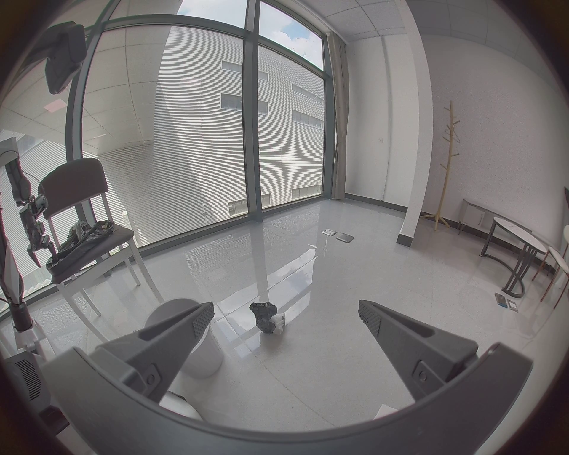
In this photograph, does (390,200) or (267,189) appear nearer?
(267,189)

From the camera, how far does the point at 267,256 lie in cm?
108.4

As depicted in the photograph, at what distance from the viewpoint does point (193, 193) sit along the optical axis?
4.082 feet

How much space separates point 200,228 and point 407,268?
1752mm

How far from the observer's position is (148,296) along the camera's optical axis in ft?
2.17

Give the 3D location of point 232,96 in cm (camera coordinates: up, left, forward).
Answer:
(127.6, 49.7, 117.1)

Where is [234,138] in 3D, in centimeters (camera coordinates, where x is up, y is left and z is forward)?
(87.8, 48.5, 134.8)

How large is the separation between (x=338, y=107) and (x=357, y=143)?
64.3 cm

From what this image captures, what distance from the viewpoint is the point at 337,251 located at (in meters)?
1.13

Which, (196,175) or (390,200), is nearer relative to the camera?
(196,175)

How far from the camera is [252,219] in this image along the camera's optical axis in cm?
167.9

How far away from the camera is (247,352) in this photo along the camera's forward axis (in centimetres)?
48.8

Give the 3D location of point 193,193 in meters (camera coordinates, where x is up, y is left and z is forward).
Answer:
(0.307, 0.806, 1.245)

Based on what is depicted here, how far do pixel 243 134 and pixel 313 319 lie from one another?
164.0cm

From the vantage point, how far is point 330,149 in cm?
225.8

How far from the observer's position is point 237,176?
150.4 cm

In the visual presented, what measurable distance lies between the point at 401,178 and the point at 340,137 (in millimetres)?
1122

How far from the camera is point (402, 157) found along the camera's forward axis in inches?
70.44

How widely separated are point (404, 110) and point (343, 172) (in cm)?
136.0

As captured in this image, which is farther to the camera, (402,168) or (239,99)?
(402,168)

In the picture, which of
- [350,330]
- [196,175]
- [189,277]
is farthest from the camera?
[196,175]

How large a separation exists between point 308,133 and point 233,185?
135.8 cm

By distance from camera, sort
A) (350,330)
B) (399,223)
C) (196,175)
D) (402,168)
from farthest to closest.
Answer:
(402,168) > (399,223) > (196,175) > (350,330)
